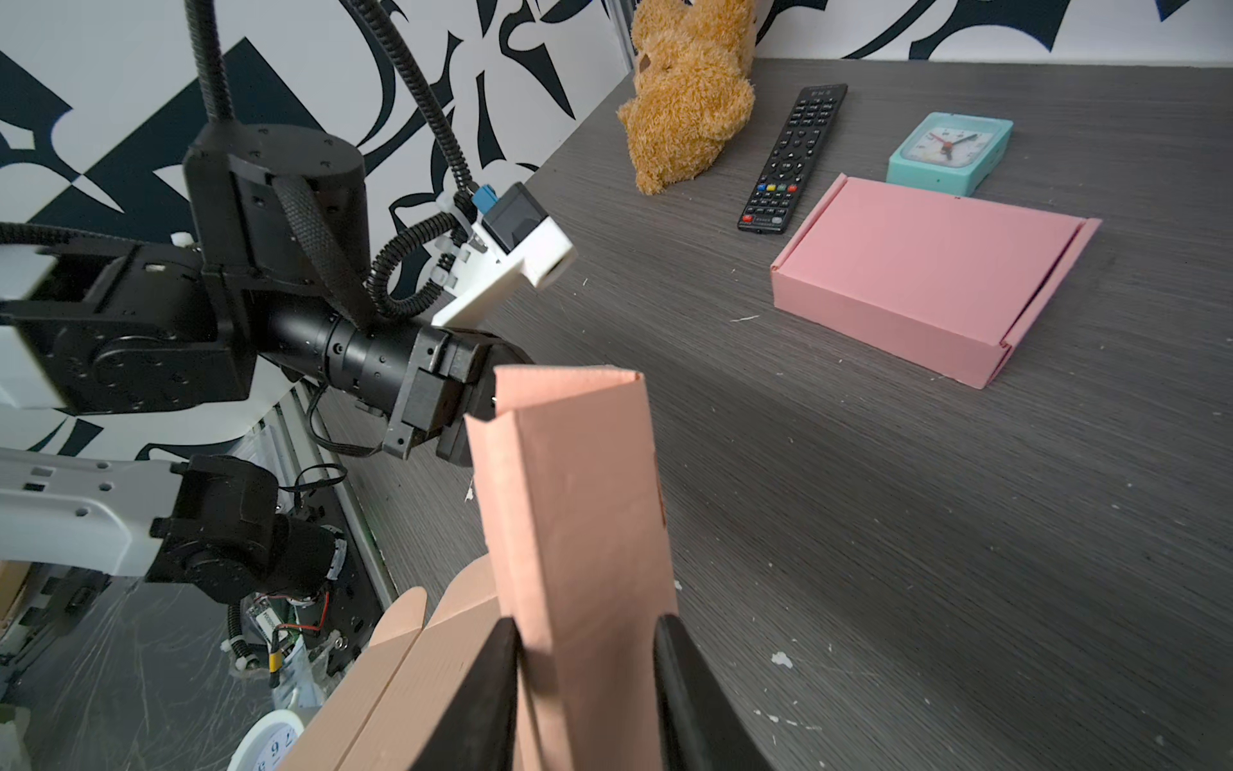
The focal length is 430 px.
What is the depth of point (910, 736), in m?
0.216
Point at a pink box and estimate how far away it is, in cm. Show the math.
Location: (931, 274)
Edge pixels: (892, 352), (955, 196)
Span in the image = sqrt((955 - 892)^2 + (352 - 196)^2) = 168 px
Physical span: about 11.1 cm
Depth = focal length * physical span / span in the image = 430 * 11.1 / 168 = 28.4 cm
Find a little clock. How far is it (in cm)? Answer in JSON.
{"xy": [952, 151], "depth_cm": 34.0}
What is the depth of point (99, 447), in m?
0.547
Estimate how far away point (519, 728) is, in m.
0.089
